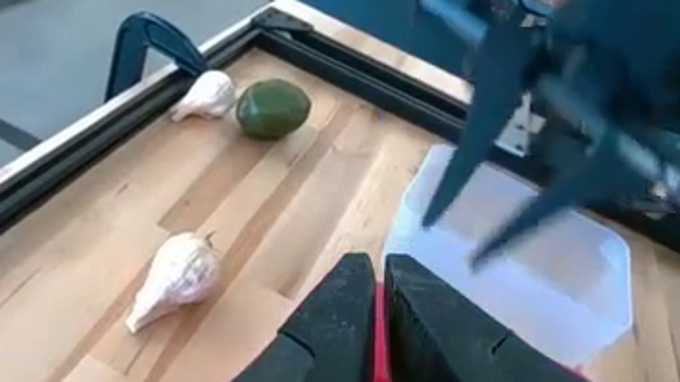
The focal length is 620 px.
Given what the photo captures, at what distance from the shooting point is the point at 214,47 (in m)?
0.652

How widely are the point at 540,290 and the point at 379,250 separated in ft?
0.433

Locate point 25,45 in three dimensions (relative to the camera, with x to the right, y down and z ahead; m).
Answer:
(-1.093, -0.508, 2.121)

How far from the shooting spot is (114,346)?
363 millimetres

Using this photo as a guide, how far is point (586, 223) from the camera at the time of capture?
53.8cm

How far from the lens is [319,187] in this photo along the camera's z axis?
55.5cm

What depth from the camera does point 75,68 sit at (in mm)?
2110

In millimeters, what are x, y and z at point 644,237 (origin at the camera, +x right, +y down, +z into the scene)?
(333, 50, 687)

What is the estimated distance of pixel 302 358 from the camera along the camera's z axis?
0.220 feet

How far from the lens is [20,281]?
14.68 inches

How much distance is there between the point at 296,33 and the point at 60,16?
1.953 meters

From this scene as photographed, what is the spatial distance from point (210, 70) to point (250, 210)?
175 millimetres

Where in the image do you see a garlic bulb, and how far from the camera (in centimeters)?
[202, 98], 55.8 centimeters

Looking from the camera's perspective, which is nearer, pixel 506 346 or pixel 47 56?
pixel 506 346

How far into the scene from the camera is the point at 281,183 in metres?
0.538

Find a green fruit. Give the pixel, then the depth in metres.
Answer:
[269,108], 0.560 metres

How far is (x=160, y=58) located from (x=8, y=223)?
0.877 feet

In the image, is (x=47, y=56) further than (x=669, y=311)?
Yes

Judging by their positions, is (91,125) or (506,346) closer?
(506,346)
